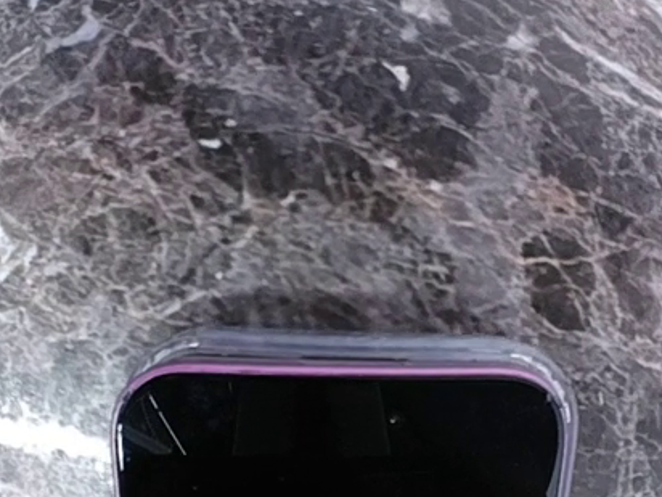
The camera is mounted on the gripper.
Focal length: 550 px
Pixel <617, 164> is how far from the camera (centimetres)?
9.6

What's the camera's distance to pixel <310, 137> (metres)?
0.095

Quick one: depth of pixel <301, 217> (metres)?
0.094

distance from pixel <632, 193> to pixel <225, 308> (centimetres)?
8.0

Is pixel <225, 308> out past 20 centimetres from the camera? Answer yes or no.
No

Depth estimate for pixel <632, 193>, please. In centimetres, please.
9.6

